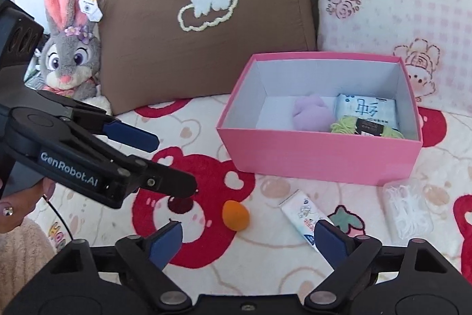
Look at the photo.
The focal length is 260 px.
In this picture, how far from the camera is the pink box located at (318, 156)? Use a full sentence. Measured from the camera, the pink box located at (318, 156) is 13.3 in away.
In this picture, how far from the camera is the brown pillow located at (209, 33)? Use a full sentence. Measured from the camera, the brown pillow located at (209, 33) is 18.0 in away.
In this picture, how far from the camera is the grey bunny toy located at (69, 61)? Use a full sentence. Measured from the camera, the grey bunny toy located at (69, 61) is 20.4 in away.
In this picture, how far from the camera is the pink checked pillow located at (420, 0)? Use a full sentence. Measured from the camera, the pink checked pillow located at (420, 0) is 10.8 in away.
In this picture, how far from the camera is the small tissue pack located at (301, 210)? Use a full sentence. Measured from the camera, the small tissue pack located at (301, 210) is 13.7 in away.
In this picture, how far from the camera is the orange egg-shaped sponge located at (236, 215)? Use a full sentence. Measured from the camera, the orange egg-shaped sponge located at (236, 215) is 14.3 in away.
